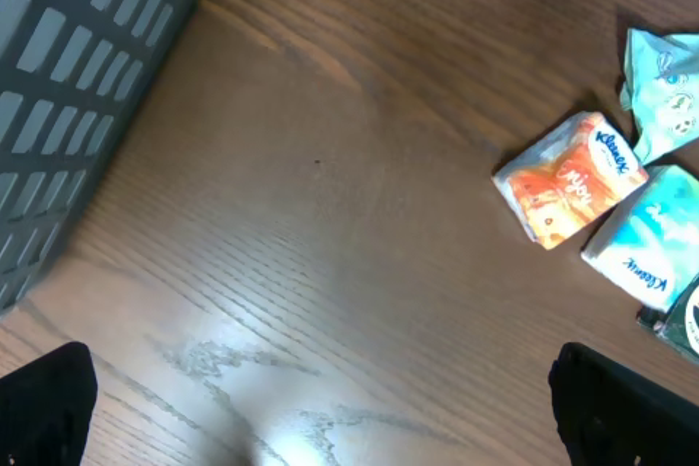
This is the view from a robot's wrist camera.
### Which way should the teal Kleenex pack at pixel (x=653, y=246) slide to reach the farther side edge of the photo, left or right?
left

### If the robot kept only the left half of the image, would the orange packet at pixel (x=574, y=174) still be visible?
no

